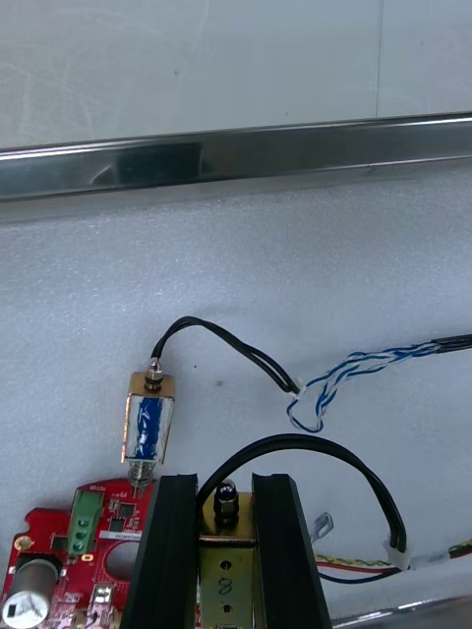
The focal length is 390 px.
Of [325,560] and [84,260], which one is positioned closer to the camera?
[84,260]

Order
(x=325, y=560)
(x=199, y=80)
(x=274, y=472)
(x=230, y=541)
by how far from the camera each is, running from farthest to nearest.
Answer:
(x=325, y=560)
(x=274, y=472)
(x=199, y=80)
(x=230, y=541)

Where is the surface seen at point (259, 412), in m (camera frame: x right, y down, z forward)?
(0.013, 0.043, 0.155)

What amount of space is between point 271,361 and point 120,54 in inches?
4.42

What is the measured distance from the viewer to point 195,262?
0.433ft

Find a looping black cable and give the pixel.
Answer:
(295, 444)

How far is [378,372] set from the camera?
158 millimetres

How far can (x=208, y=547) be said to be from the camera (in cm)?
8.8

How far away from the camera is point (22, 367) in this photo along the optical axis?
13.3 cm

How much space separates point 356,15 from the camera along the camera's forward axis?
0.120 m

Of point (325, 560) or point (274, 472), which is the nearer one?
point (274, 472)

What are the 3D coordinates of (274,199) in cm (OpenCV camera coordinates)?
(1.6, -3.6, 13.0)

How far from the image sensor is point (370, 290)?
0.146 m

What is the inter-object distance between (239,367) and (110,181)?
82mm

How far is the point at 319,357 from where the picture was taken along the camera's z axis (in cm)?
15.1

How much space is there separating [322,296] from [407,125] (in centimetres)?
6.3

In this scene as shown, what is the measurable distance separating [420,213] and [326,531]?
0.144 meters

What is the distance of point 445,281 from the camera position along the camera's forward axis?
0.150 meters

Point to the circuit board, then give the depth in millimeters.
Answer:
[62, 580], 154 millimeters
